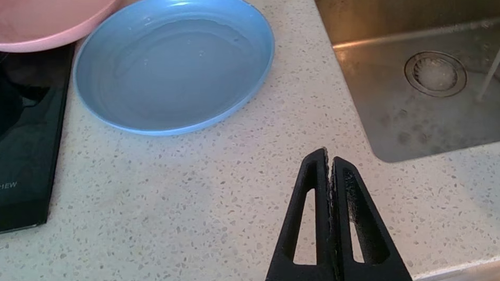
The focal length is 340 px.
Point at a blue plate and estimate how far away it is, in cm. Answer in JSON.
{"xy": [174, 59], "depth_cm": 38.4}
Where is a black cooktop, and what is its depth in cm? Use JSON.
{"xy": [1, 156], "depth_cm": 33.8}
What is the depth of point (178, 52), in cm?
38.8
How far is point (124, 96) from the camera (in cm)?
35.4
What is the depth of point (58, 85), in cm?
37.4
